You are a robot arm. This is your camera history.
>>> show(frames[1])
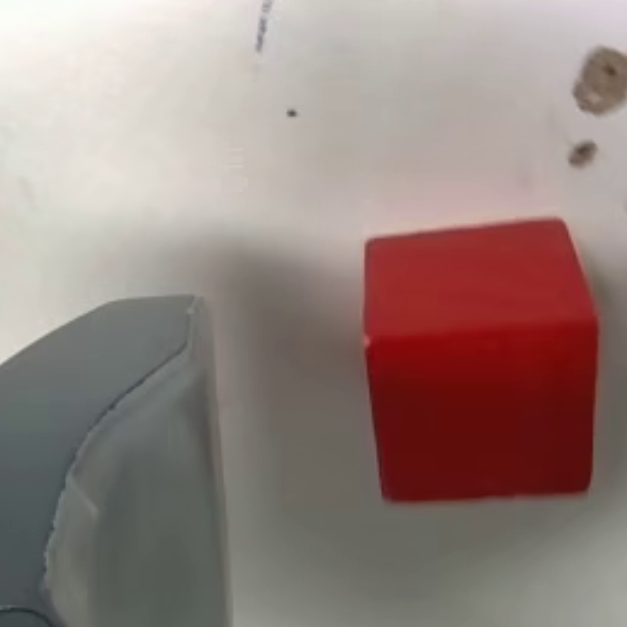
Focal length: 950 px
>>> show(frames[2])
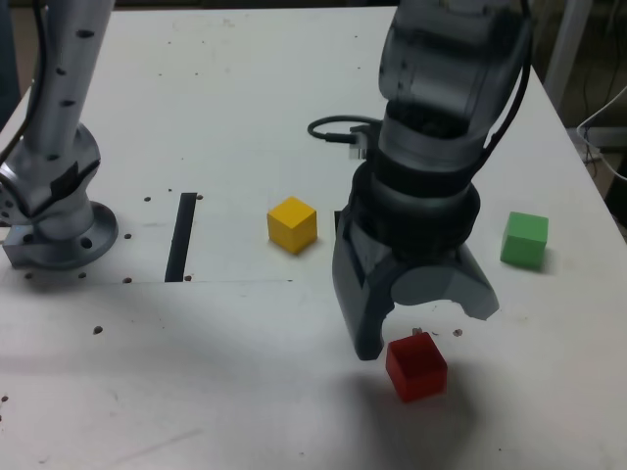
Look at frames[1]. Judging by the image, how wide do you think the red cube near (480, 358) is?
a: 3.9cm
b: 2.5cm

a

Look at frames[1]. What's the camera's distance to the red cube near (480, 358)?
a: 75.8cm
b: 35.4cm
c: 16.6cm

c

